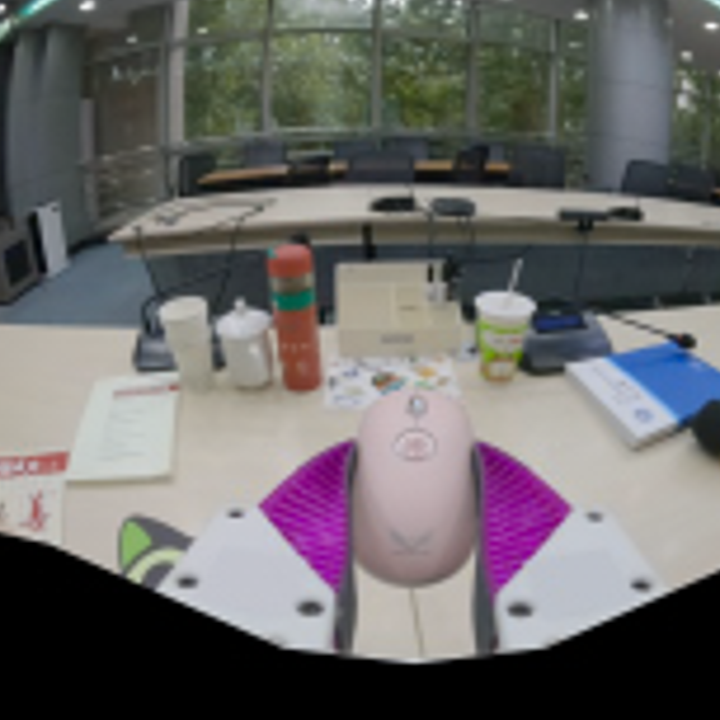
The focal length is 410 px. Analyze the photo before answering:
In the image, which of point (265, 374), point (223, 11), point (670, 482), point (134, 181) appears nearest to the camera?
point (670, 482)

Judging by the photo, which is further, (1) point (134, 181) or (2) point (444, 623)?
(1) point (134, 181)

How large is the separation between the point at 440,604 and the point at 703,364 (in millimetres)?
624

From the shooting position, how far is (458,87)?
4306mm

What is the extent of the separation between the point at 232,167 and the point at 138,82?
1815 millimetres

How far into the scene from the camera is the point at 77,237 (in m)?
4.112

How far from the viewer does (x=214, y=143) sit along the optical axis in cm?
434.1

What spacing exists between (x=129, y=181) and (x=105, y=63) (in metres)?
1.721

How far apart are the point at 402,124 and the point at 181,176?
2.799 m

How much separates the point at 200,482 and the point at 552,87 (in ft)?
20.036

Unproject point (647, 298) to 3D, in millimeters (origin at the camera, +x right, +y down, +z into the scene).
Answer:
(1969, -355, 2326)

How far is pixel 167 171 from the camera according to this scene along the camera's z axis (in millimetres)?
4359

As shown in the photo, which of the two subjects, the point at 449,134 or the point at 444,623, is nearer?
the point at 444,623

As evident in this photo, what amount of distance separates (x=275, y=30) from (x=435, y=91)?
7.297 ft

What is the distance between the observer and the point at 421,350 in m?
0.719

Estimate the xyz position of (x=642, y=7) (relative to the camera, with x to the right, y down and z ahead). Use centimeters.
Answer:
(265.2, -331.2, 207.1)

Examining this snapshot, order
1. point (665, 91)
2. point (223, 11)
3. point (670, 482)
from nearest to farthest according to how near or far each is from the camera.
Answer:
point (670, 482)
point (665, 91)
point (223, 11)

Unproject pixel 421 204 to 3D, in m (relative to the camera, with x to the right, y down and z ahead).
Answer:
(0.270, -0.702, 1.764)

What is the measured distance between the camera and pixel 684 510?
14.25 inches

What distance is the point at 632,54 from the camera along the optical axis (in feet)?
7.983

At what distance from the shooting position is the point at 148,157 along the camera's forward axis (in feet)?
13.909

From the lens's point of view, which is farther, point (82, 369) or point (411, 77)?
point (411, 77)

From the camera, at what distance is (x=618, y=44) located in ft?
8.124
